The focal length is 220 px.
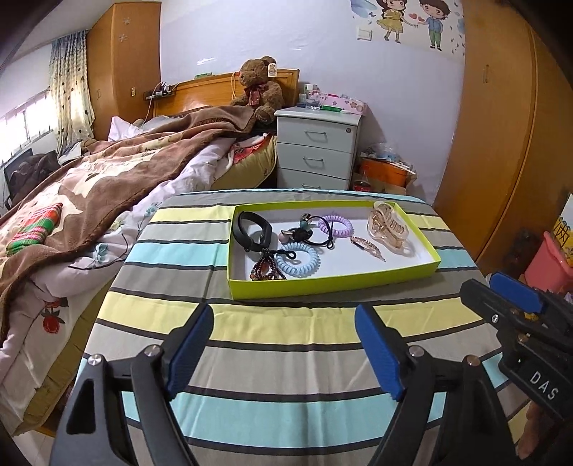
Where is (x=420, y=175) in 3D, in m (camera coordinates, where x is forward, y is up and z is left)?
(1.228, 0.483, -0.934)

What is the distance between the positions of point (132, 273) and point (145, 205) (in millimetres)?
324

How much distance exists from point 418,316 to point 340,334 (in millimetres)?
104

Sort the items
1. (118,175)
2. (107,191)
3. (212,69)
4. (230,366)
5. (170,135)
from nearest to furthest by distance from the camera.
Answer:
(230,366) → (107,191) → (118,175) → (170,135) → (212,69)

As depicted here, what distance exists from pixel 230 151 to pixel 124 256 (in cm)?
65.9

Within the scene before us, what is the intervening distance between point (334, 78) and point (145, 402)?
1.566 m

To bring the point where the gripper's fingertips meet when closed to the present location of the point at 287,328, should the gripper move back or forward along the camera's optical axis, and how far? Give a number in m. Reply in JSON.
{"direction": "forward", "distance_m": 0.085}

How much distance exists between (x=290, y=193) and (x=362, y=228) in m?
0.157

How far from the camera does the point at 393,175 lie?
111.1 cm

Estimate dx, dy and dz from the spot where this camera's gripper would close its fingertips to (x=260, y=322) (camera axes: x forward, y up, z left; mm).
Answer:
(90, -44, 24)

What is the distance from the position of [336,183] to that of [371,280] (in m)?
0.909

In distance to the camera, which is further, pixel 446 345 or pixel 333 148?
pixel 333 148

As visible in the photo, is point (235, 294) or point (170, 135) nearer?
point (235, 294)

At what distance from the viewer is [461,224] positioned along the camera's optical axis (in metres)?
0.791

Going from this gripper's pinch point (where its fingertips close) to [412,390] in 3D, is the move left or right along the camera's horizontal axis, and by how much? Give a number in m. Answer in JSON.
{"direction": "right", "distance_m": 0.043}

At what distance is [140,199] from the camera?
1.714 feet

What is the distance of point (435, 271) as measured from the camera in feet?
0.849

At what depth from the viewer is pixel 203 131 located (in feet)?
2.918

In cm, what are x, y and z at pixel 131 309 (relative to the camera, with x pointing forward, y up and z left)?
(21.6, -7.7, 18.6)

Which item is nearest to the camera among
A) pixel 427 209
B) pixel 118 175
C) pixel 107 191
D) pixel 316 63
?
pixel 427 209

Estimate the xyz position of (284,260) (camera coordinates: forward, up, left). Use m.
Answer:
(0.274, -0.018, -0.001)

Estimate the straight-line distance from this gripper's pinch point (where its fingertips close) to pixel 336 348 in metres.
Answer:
0.108

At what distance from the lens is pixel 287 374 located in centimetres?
17.8

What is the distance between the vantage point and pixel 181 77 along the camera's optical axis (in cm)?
139.5

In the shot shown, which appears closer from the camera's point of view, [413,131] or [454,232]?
[454,232]

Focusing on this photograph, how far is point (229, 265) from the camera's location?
241 millimetres

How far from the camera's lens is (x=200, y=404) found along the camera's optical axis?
149 mm
